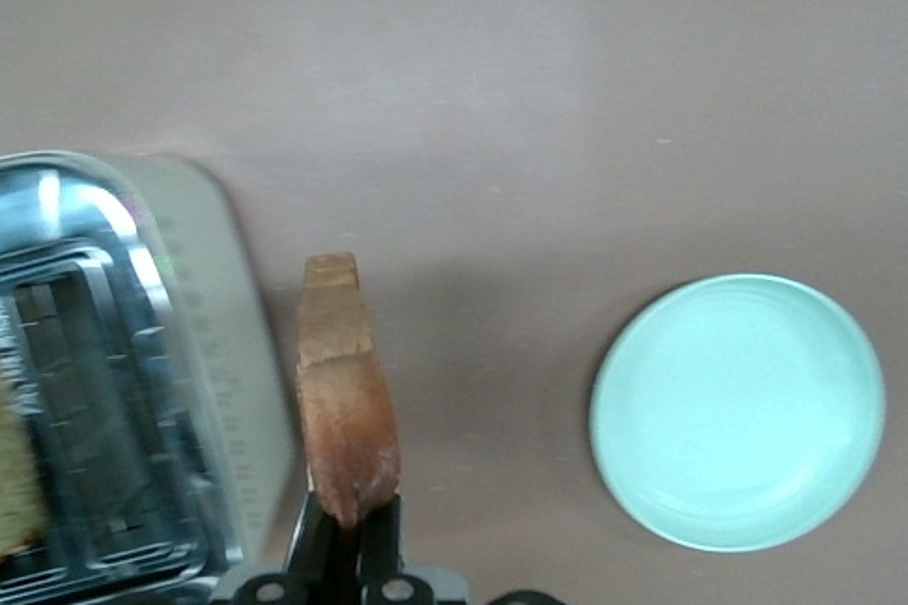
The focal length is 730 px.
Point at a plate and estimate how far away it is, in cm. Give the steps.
Position in the image: (737, 409)
Endpoints: (591, 413), (882, 413)
Apparent span = 882 - 591 = 291 px
Physical span ~ 20.4 cm
Distance = focal length * physical span / apparent span = 730 * 20.4 / 291 = 51.2 cm
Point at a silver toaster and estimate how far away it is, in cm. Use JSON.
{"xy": [98, 269], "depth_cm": 32.2}
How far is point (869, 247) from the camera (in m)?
0.51
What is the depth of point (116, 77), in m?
0.49
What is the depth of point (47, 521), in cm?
33.9
